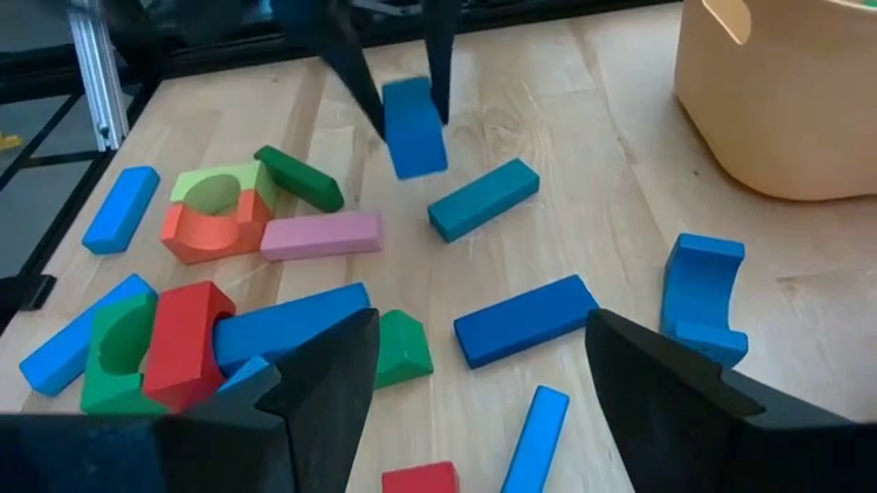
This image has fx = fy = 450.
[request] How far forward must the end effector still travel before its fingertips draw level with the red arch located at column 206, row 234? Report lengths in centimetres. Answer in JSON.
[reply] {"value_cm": 18.1}
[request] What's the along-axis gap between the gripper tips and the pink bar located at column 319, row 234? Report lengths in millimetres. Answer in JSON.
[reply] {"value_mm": 168}
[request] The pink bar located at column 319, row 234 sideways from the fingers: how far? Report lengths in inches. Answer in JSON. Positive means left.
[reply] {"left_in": 3.5}
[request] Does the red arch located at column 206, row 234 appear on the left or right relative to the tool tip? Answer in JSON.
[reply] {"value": "left"}
